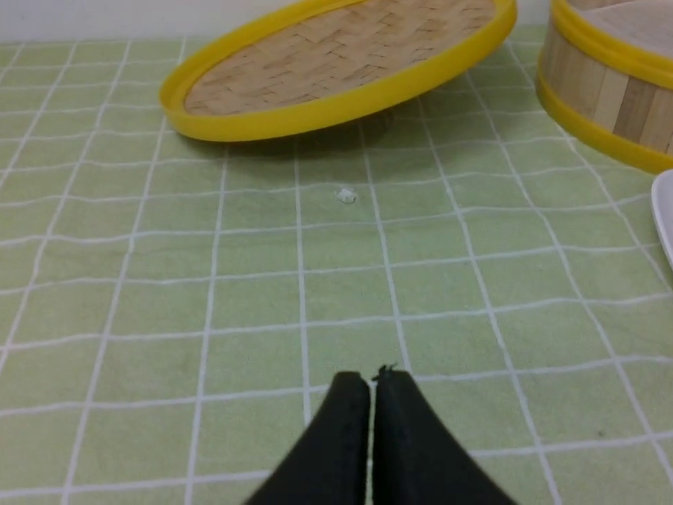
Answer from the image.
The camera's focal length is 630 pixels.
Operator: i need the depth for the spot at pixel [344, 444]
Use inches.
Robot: 3.4
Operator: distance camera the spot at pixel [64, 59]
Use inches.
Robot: 21.9
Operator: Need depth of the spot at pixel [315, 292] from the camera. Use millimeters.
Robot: 334
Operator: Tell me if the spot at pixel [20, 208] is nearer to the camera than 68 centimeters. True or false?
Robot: True.
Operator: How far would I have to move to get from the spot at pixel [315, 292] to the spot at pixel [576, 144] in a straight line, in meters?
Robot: 0.227
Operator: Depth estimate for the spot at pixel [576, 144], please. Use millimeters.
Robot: 436
